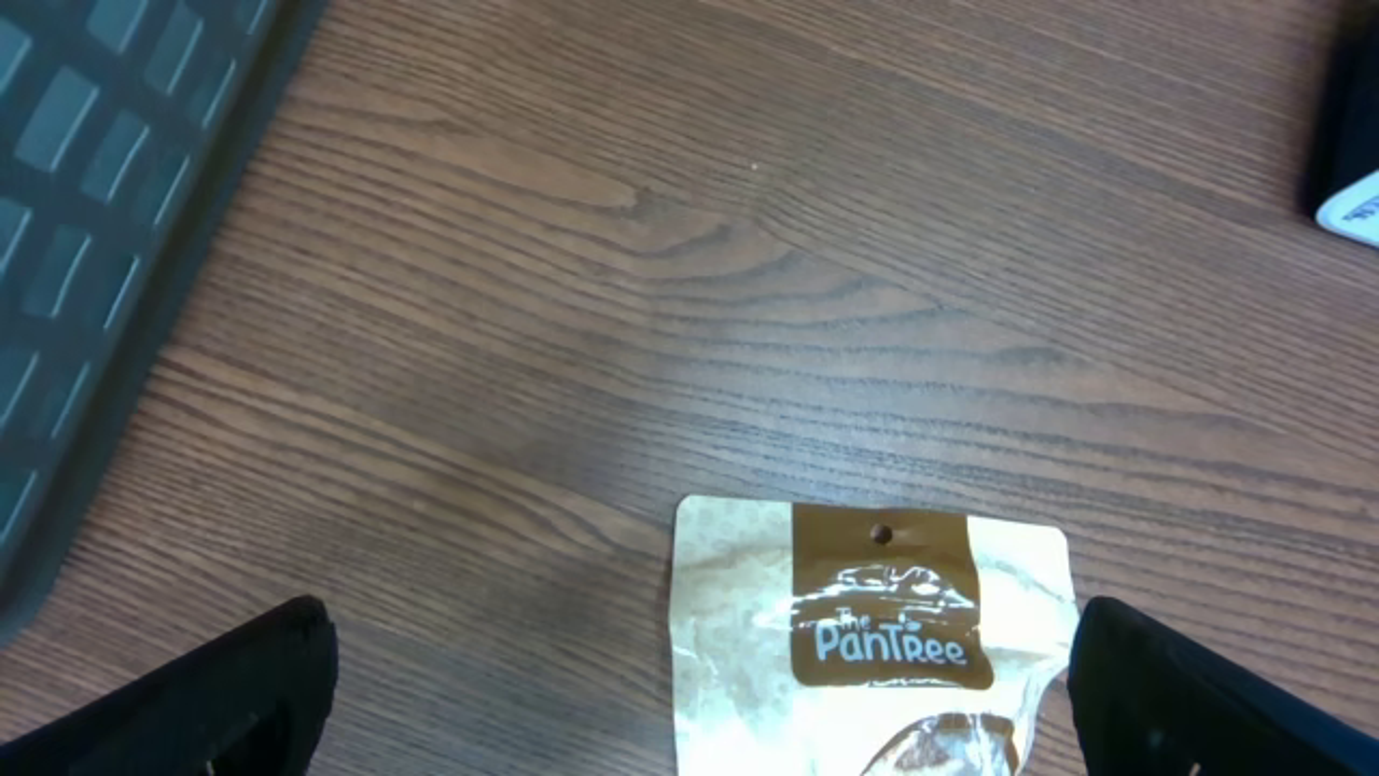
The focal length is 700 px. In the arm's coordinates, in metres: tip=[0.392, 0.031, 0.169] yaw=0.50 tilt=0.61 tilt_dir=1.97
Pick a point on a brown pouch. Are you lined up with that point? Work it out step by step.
Brown pouch: at (873, 624)
Where the gripper would land, going straight down: (654, 543)
Error right in the image ≈ 0.077 m
Error up in the image ≈ -0.025 m
Image right, in the arm's axes = (cos(yaw), sin(yaw)) = (cos(0.50), sin(0.50)) = (0.878, 0.479)
Image up, in the arm's axes = (-sin(yaw), cos(yaw)) = (-0.479, 0.878)
Move = error right × image right + error up × image up = 0.077 × (0.878, 0.479) + (-0.025) × (-0.479, 0.878) = (0.080, 0.015) m
Goal = tip + move = (0.392, 0.031) + (0.080, 0.015) = (0.472, 0.046) m
Length of the move = √(0.080² + 0.015²) = 0.081 m
Lined up (within 0.02 m)? 0.081 ≥ 0.02, so no
